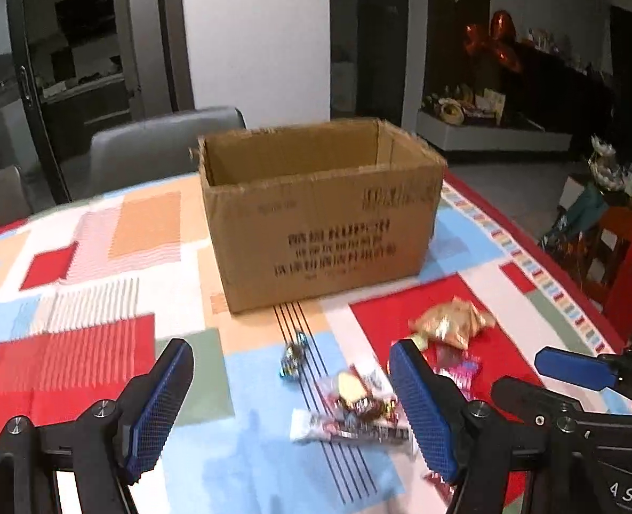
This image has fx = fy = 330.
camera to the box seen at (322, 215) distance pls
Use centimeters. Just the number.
28.9

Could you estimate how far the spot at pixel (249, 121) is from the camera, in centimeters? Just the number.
130.0

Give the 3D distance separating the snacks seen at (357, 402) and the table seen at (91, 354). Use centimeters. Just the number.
28.1

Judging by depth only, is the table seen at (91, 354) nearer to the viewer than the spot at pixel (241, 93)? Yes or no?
yes

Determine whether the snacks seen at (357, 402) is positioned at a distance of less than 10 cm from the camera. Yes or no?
no

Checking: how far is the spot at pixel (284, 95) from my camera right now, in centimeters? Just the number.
127.5

